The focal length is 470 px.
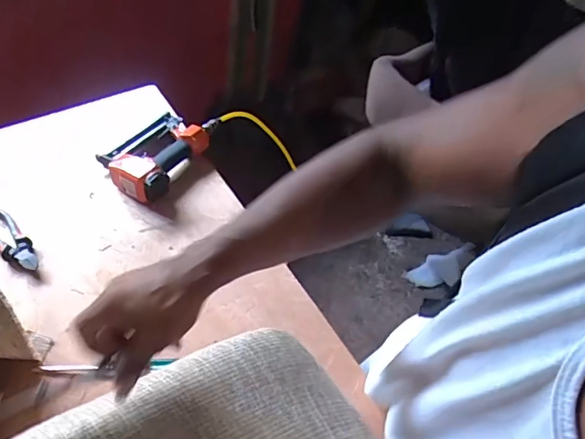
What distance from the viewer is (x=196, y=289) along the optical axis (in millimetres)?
396

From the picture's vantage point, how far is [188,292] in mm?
393

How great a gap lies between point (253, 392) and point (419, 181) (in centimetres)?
26.9

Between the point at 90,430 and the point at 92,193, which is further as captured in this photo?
the point at 92,193

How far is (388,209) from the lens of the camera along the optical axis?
0.425 metres

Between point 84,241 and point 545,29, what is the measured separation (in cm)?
125.0

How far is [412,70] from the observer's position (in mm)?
1266

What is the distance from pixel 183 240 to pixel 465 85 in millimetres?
973

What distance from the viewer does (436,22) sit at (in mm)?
1170

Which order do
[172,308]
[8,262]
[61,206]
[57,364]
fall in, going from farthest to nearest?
1. [61,206]
2. [8,262]
3. [57,364]
4. [172,308]

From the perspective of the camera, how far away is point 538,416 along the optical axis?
0.839 ft

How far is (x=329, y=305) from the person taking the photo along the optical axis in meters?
1.544

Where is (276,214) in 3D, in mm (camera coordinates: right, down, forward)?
(-15, -4, 417)

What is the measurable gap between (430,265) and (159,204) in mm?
960

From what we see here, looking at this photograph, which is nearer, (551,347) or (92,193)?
(551,347)

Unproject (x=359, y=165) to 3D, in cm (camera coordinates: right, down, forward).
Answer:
(5.5, -4.5, 41.0)

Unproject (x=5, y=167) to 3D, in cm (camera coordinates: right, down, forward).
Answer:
(-53.1, -9.6, 83.0)

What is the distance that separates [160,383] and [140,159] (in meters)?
0.471

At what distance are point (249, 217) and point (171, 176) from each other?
48.2cm

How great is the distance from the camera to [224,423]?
1.480ft

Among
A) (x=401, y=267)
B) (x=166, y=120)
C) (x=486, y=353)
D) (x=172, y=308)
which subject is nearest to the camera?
(x=486, y=353)

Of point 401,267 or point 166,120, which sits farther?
point 401,267

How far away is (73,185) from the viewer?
84.6 centimetres
